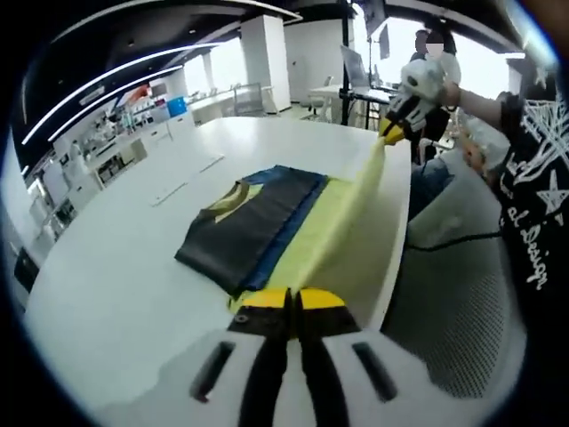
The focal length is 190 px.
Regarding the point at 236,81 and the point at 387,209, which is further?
the point at 236,81

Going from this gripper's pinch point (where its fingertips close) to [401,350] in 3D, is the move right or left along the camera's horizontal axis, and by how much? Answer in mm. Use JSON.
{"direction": "right", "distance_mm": 43}

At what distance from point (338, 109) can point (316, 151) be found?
2285 mm

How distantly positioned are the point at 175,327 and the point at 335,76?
195.25 inches

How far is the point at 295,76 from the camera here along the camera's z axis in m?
3.912

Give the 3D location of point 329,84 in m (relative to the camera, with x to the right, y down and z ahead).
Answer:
(0.644, -2.163, 2.647)

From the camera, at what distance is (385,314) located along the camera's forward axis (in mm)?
207

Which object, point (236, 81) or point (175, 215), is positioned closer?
point (175, 215)

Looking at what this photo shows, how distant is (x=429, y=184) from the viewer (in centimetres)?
77.8

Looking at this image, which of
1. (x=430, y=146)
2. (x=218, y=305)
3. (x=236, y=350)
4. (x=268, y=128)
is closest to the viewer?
(x=236, y=350)

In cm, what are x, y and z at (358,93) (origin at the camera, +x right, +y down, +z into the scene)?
(31.3, -54.9, 71.4)

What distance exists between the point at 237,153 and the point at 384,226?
1.699ft

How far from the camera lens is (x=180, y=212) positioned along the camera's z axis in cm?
40.6

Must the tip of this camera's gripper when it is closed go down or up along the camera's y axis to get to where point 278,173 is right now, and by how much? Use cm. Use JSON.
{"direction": "up", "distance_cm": 14.4}

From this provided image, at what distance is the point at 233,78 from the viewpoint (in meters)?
4.015

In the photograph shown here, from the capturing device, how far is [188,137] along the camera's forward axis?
883 mm

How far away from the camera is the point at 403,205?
35.6 cm

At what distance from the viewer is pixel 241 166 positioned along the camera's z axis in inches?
21.11

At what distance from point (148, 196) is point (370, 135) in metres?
0.839

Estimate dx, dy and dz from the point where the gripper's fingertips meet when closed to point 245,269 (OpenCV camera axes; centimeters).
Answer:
(-6.9, 3.9, 15.2)

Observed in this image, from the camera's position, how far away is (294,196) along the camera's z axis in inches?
15.83

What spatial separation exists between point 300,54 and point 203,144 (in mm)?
4578

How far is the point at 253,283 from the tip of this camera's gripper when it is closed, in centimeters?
15.4

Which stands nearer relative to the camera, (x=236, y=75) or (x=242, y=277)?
(x=242, y=277)

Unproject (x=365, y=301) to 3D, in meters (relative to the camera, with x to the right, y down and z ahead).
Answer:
(0.102, 0.124, 0.224)

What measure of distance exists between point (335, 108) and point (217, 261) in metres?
2.708

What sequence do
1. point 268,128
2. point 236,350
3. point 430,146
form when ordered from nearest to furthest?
point 236,350 < point 268,128 < point 430,146
